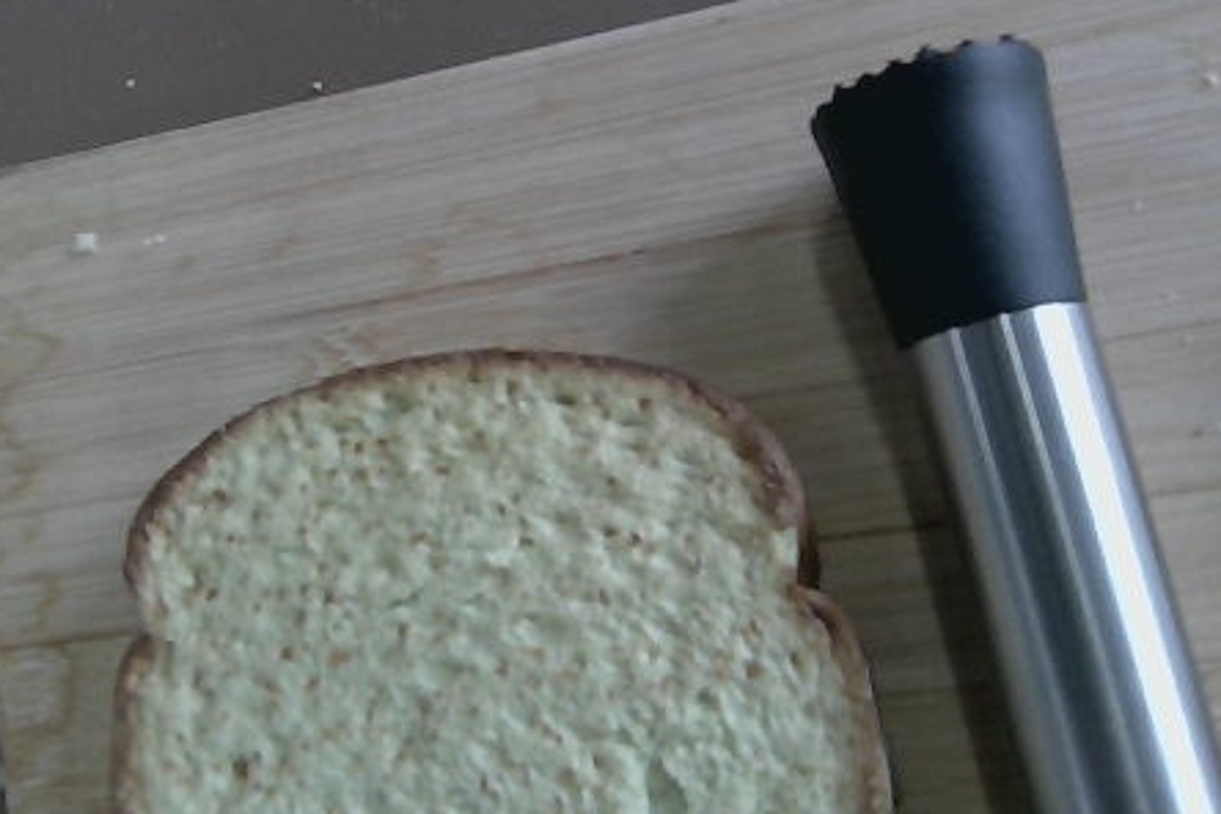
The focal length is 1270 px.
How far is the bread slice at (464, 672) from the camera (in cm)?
18.5
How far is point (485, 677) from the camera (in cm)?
17.6
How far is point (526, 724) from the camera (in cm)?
17.4
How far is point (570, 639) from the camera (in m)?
0.174
